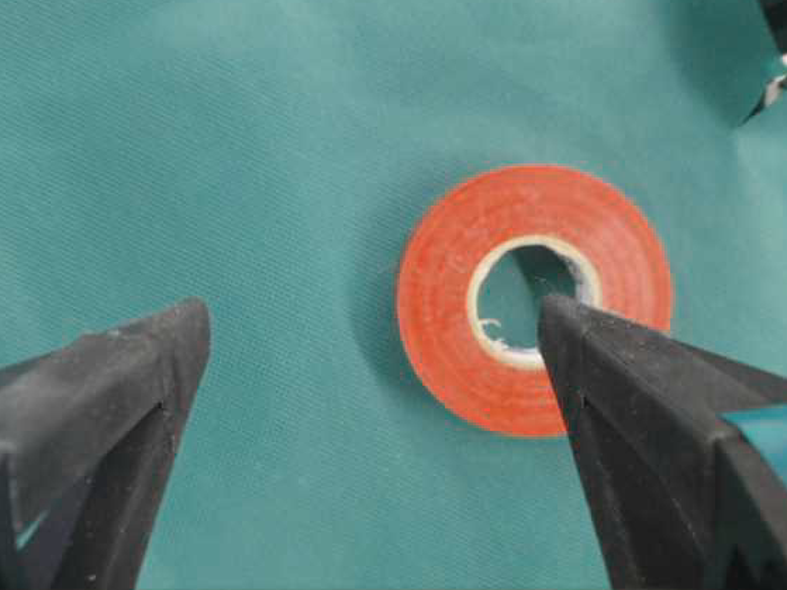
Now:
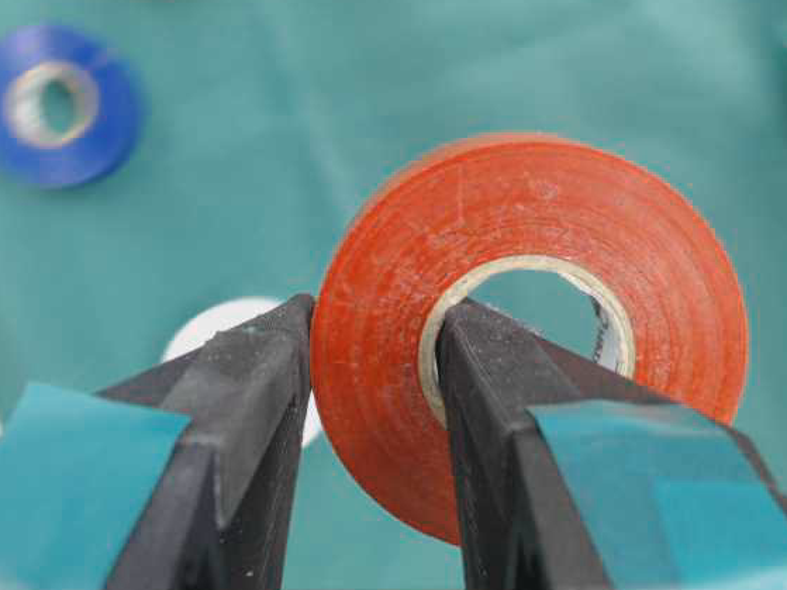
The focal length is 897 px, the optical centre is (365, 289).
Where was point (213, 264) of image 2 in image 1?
out of view
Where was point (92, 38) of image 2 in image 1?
out of view
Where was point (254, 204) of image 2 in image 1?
out of view
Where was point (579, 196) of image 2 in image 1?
moved
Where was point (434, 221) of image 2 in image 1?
moved
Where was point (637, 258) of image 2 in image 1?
moved
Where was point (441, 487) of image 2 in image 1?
moved
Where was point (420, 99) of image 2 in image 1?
[95, 59]
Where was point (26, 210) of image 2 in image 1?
out of view
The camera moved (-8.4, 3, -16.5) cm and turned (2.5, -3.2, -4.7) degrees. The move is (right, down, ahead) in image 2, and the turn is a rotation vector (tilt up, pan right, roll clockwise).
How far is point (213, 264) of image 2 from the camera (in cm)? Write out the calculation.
Same point in image 1: out of view, so can't triangulate
Depth by eye ≈ 43.8 cm
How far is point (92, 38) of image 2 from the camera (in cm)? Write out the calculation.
Same point in image 1: out of view, so can't triangulate
Depth by eye ≈ 42.0 cm
